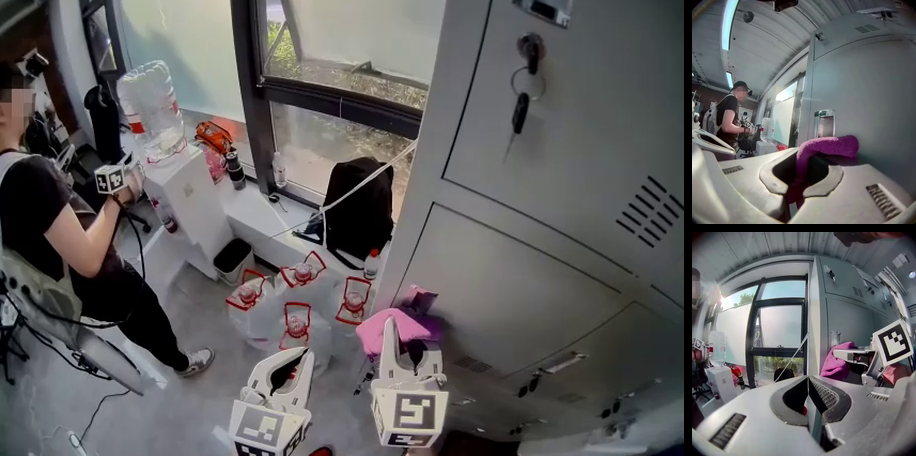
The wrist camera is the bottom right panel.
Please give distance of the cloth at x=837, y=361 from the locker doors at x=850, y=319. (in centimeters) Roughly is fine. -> Approximately 19cm
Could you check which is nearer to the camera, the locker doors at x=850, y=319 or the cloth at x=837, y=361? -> The cloth
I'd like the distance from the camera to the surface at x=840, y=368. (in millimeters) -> Approximately 152mm
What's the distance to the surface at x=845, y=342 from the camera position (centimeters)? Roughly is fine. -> Approximately 23cm
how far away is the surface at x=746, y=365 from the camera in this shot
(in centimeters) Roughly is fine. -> Approximately 83cm
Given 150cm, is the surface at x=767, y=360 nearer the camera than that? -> Yes
